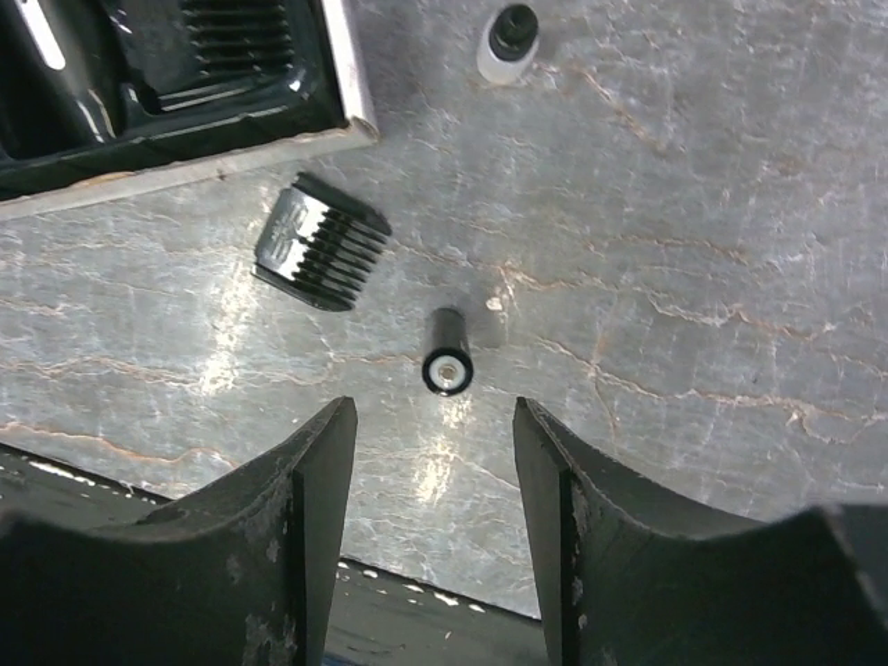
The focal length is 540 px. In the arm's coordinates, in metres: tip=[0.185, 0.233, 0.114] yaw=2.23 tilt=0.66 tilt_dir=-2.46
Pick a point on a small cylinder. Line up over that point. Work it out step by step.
Small cylinder: pixel (448, 371)
Spot straight below the gripper: (436, 372)
Offset right in the picture ~ 0.004 m
Offset up in the picture ~ 0.001 m
Picture right, in the arm's axes = (cos(yaw), sin(yaw)) = (cos(2.23), sin(2.23)) = (-0.612, 0.790)
Picture up, in the arm's axes = (-sin(yaw), cos(yaw)) = (-0.790, -0.612)
Move = offset right * picture right + offset up * picture up = 0.004 * (-0.612, 0.790) + 0.001 * (-0.790, -0.612) = (-0.003, 0.003) m
New position = tip + move = (0.185, 0.233) + (-0.003, 0.003) = (0.182, 0.236) m
Distance to move = sqrt((-0.003)**2 + 0.003**2) = 0.004 m
Lined up before moving (within 0.02 m)? 0.004 < 0.02, so yes
